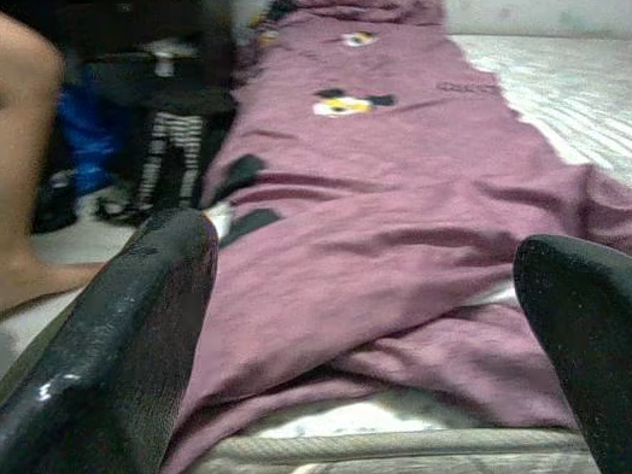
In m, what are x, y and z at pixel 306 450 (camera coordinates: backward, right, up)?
(-0.281, -0.005, -0.119)

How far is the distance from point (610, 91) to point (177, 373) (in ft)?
3.529

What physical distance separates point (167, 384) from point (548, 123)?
807 millimetres

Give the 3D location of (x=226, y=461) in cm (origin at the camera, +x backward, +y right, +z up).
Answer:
(-28.0, -5.0, -12.4)

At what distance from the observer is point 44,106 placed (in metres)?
0.888

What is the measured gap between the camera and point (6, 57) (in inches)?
32.41

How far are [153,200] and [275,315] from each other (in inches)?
37.82

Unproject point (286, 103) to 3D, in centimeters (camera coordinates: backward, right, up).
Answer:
(-79.0, -4.8, 21.8)

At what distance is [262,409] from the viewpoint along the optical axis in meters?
0.283

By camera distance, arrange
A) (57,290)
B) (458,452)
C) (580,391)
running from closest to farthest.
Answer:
(580,391)
(458,452)
(57,290)

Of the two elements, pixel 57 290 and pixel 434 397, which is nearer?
pixel 434 397

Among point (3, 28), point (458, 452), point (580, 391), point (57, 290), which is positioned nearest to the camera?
point (580, 391)

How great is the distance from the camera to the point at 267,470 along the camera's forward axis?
0.280m

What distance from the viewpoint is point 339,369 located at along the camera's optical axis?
1.002ft

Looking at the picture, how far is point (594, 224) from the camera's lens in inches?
13.77

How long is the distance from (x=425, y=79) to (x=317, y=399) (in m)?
0.731

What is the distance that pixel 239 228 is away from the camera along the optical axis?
44.9cm

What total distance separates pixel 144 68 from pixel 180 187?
0.289 metres

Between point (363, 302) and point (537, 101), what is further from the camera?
point (537, 101)

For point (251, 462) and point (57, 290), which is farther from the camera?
point (57, 290)

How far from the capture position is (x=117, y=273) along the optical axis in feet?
0.236

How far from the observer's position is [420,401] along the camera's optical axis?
0.971ft

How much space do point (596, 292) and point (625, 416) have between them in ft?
0.058
